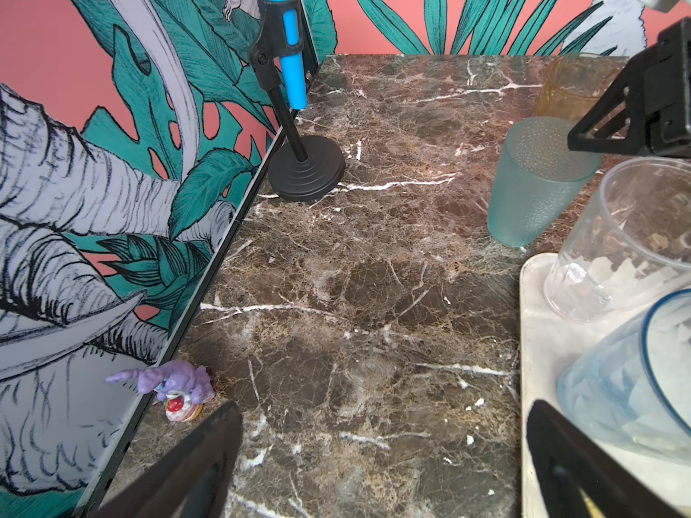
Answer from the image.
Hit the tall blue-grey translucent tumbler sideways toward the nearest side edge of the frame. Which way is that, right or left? right
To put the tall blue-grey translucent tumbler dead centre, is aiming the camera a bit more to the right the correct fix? yes
